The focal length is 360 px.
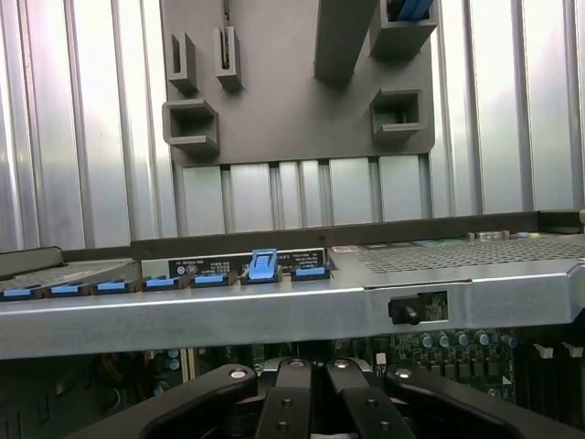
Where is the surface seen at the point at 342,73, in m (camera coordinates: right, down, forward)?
(0.039, -0.117, 0.279)

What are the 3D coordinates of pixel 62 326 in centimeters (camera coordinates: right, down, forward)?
(-8.1, 3.6, 12.6)

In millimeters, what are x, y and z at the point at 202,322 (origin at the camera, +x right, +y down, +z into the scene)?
(-31, 34, 124)

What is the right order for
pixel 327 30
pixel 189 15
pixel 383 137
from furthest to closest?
pixel 189 15 > pixel 383 137 > pixel 327 30

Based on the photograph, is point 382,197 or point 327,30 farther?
point 382,197

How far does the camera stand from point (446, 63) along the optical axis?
0.286 metres

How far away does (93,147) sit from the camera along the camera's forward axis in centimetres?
30.1

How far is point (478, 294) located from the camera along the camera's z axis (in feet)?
0.393

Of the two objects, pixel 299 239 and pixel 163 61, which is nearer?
pixel 299 239

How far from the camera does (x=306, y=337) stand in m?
0.122

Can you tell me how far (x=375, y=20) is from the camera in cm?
25.9

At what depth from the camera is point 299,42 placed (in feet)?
0.943

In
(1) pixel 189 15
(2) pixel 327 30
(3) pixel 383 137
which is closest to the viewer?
(2) pixel 327 30

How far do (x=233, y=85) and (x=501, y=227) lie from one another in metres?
0.232

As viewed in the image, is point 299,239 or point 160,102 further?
point 160,102

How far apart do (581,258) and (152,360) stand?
10.94 inches

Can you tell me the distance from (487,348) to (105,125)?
35.2 centimetres

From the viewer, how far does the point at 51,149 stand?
11.91 inches

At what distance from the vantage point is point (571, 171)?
28.0 cm

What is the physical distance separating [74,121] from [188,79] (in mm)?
112

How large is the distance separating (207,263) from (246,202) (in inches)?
2.29

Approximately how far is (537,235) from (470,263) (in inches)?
5.32

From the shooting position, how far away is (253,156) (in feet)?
0.955
